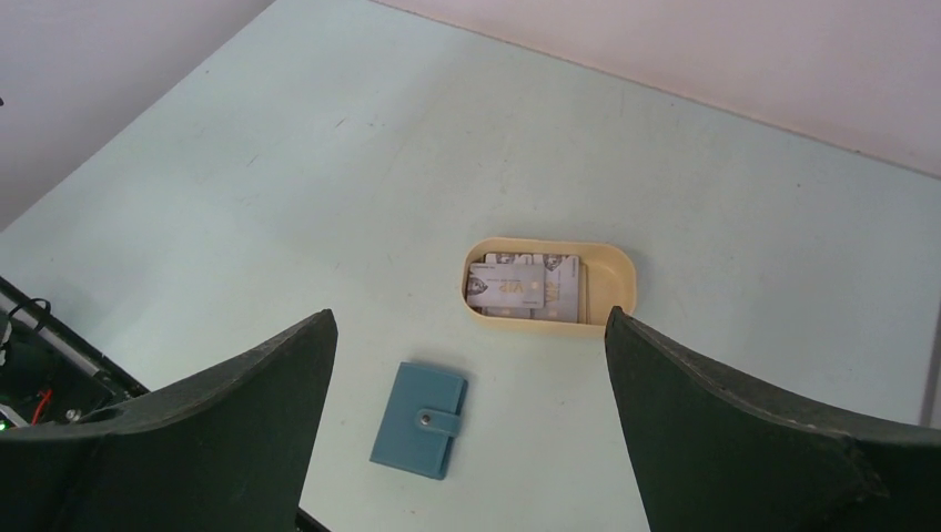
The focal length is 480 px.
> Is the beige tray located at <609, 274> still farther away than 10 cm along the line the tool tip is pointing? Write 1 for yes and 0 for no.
1
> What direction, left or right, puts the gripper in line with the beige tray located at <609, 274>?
right
